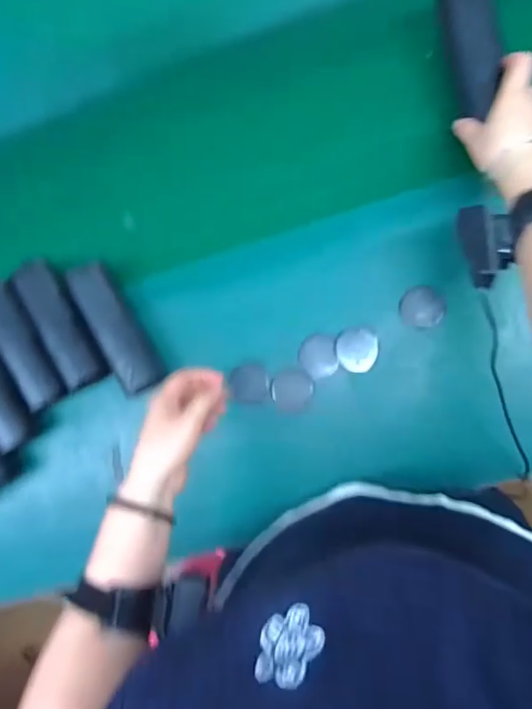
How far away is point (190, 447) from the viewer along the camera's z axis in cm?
46.0

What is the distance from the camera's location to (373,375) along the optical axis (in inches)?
23.58

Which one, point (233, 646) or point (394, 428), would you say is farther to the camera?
point (394, 428)

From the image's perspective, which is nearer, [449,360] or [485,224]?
[485,224]

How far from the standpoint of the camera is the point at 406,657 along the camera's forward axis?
0.223 metres

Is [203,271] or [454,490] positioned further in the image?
[203,271]

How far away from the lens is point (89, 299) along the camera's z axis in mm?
609

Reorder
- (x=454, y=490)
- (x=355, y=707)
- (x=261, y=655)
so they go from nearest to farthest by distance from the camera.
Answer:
(x=355, y=707) < (x=261, y=655) < (x=454, y=490)

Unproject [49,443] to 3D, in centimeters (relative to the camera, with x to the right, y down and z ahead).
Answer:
(-27.8, 11.4, 66.4)

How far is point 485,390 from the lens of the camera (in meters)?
0.594

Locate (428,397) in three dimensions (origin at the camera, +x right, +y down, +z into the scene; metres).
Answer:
(0.190, 0.050, 0.604)

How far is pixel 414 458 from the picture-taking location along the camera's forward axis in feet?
1.964

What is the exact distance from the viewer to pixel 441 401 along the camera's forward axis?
1.983ft

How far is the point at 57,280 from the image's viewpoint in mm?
628

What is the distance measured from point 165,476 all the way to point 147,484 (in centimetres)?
1.7

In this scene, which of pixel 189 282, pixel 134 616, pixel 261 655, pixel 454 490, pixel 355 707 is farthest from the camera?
pixel 189 282

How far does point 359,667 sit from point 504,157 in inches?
16.40

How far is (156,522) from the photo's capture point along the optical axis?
0.439 meters

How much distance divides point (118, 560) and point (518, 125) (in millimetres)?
515

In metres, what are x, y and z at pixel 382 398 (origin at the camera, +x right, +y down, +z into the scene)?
(0.135, 0.051, 0.600)

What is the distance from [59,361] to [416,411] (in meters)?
0.421

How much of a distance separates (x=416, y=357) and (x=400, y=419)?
75 millimetres

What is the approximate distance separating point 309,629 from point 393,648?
0.046 metres
